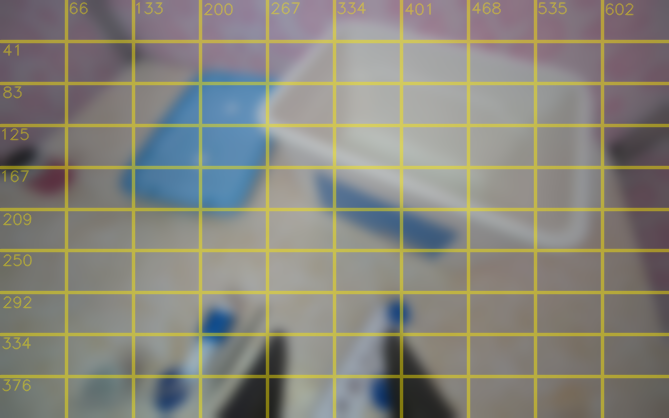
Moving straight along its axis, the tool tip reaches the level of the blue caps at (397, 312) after 5.8 cm.
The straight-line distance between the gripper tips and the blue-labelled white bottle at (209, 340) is 26.3 cm.
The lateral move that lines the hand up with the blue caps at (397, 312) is 4.9 cm right.
